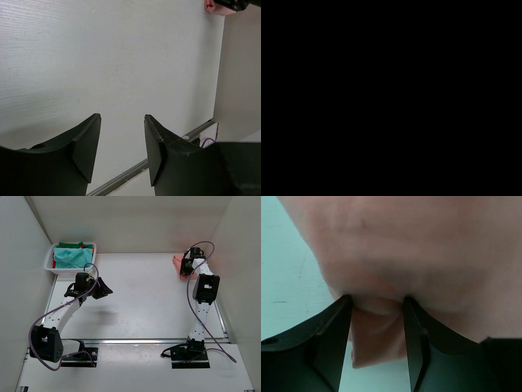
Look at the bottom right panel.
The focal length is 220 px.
The pink shirt seen at x=442, y=224 sits on which side of the fingers, left or right? It's right for the pink shirt seen at x=442, y=224.
The pink shirt seen at x=442, y=224 — how far ahead of the fingertips along the approach axis in inches? The pink shirt seen at x=442, y=224: 1.0 in.
